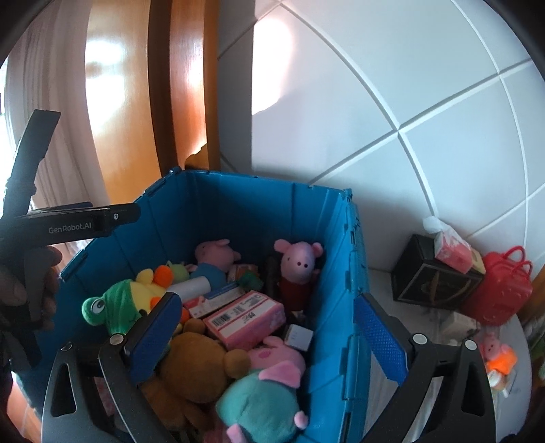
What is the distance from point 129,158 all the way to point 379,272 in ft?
2.742

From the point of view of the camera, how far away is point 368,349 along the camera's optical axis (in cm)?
16.6

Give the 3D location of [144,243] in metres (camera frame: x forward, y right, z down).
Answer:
(0.369, -0.248, 0.020)

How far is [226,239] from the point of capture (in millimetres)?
518

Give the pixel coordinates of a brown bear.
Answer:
(194, 361)

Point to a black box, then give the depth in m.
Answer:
(429, 276), 0.431 m

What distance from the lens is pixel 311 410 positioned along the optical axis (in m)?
0.175

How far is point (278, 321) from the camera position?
1.084 ft

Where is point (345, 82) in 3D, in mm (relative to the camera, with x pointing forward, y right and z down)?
(354, 172, -333)

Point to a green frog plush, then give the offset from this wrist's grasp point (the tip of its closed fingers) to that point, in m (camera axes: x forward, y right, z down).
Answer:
(112,303), offset (0.069, -0.197, 0.051)

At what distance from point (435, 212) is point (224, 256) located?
60.2cm

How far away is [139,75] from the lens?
11.84 inches

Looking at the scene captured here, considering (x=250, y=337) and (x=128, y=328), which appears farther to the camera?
(x=250, y=337)

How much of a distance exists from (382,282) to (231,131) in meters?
0.636

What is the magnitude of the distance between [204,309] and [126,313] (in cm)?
19.0

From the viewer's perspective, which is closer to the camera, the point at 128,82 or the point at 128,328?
the point at 128,328

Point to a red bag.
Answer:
(500, 293)

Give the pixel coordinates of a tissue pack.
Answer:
(449, 248)

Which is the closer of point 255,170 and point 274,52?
point 274,52

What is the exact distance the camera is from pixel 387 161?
43.4cm

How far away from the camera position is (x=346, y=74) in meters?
0.340

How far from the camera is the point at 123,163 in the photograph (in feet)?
1.531

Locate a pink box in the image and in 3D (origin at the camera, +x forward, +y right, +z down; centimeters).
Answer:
(245,318), at (30.9, -3.6, 13.5)
